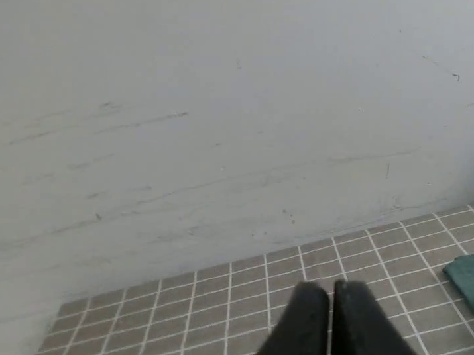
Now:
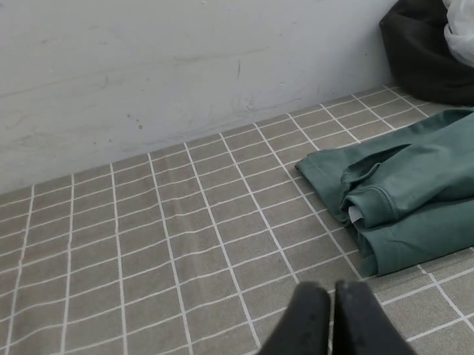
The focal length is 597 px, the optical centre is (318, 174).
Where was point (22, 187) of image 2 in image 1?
[187, 272]
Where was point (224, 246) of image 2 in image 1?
hidden
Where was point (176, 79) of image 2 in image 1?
[328, 178]
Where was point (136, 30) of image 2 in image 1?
[297, 133]
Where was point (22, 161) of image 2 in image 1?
[189, 249]
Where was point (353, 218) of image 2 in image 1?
out of view
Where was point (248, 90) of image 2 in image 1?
[396, 189]
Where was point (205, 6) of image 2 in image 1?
[359, 111]
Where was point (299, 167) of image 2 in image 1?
[447, 270]
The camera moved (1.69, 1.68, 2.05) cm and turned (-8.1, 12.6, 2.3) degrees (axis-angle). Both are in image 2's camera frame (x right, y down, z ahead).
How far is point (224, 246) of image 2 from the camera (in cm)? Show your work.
In image 1: hidden, so can't triangulate
Estimated depth ~ 57.9 cm
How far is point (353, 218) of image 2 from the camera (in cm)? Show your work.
In image 1: out of view, so can't triangulate
Estimated depth ~ 52.1 cm
